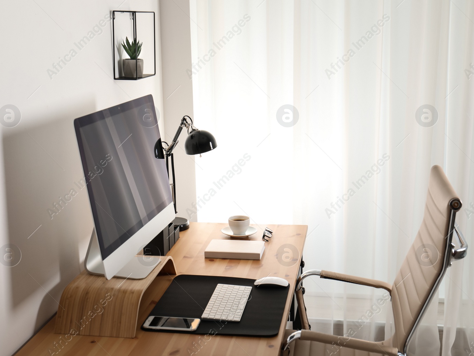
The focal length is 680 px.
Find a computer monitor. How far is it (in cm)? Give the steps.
Location: (123, 186)
Endpoints: (123, 103), (125, 277)
Size in pixels = sqrt((125 - 123)^2 + (277 - 103)^2) = 174 px
Physical size: about 48.9 cm
Depth = focal length * physical size / size in pixels = 680 * 48.9 / 174 = 191.1 cm
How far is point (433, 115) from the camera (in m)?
2.706
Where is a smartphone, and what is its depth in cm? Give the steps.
Location: (171, 323)
Endpoints: (144, 323), (198, 324)
Size in pixels = sqrt((198 - 144)^2 + (324 - 323)^2) = 54 px
Physical size: about 14.7 cm
Depth = focal length * physical size / size in pixels = 680 * 14.7 / 54 = 185.1 cm
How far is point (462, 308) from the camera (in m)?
2.809
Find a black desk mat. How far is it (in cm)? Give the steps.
Location: (200, 295)
Endpoints: (160, 299), (283, 312)
Size in pixels = sqrt((283 - 160)^2 + (312 - 299)^2) = 124 px
Physical size: about 35.1 cm
Depth = focal length * physical size / size in pixels = 680 * 35.1 / 124 = 192.5 cm
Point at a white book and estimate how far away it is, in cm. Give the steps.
Location: (235, 249)
Endpoints: (205, 249), (264, 249)
Size in pixels = 264 - 205 = 59 px
Physical size: about 19.9 cm
Depth = focal length * physical size / size in pixels = 680 * 19.9 / 59 = 229.4 cm
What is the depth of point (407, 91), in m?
2.710
